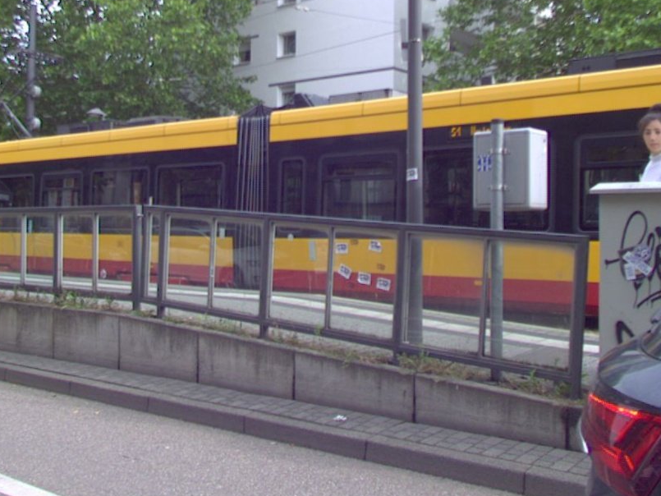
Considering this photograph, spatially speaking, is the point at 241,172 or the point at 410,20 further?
the point at 241,172

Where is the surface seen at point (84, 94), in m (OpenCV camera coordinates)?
(-11.81, -7.18, 38.29)

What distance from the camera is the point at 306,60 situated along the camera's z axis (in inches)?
1672

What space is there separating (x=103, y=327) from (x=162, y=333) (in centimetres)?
75

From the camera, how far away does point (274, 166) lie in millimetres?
13717

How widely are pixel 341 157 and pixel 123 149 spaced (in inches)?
211

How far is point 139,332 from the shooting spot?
6939 mm

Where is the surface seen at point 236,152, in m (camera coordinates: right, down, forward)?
(-1.67, -1.64, 14.36)

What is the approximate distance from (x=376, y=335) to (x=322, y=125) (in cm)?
710

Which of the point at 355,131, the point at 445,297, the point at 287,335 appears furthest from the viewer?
the point at 355,131

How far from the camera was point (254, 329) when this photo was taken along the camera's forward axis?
658 cm

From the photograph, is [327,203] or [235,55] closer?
[327,203]

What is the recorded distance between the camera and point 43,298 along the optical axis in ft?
26.5

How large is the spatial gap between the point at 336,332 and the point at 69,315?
298 cm

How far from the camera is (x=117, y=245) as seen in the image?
1607 centimetres

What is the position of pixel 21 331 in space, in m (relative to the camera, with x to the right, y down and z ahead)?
(-3.09, 0.82, 7.99)

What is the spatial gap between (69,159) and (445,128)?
8855 mm

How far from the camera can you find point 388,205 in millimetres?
15210

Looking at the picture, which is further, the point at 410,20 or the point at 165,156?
the point at 165,156

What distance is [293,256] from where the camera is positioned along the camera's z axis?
13.5 meters

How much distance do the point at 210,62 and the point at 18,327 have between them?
103 feet

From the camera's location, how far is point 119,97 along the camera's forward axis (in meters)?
34.3

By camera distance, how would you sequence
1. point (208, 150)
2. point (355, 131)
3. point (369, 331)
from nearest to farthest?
1. point (369, 331)
2. point (355, 131)
3. point (208, 150)
